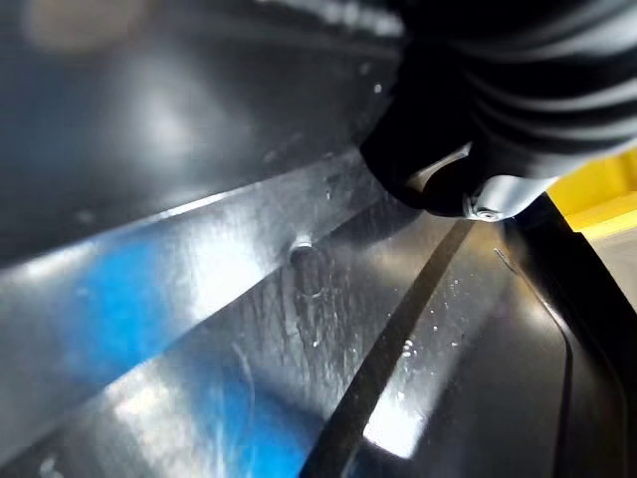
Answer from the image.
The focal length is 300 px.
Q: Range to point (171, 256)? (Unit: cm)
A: 10.8 cm
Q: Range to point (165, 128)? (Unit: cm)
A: 8.3 cm
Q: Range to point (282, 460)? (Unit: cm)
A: 10.1 cm
